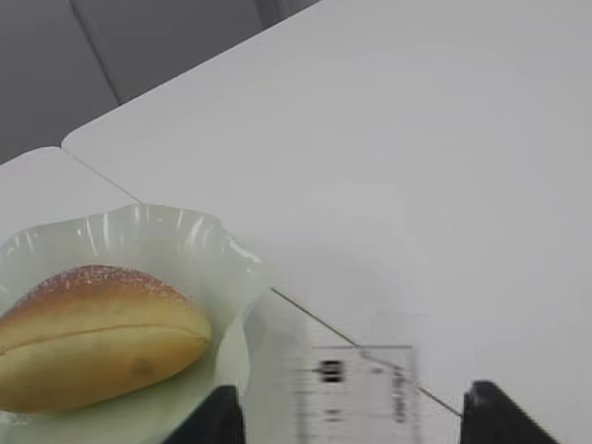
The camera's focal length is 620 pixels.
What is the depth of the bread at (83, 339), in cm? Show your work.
Real span ≈ 6.8 cm
Edges: (61, 274), (104, 401)
Span in pixels = √((104 - 61)² + (401 - 274)²) = 134 px
Distance from the camera = focal length · real span / span in pixels = 620 · 6.8 / 134 = 31.5 cm
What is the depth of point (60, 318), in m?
0.301
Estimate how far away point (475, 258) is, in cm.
37.0
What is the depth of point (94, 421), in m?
0.327
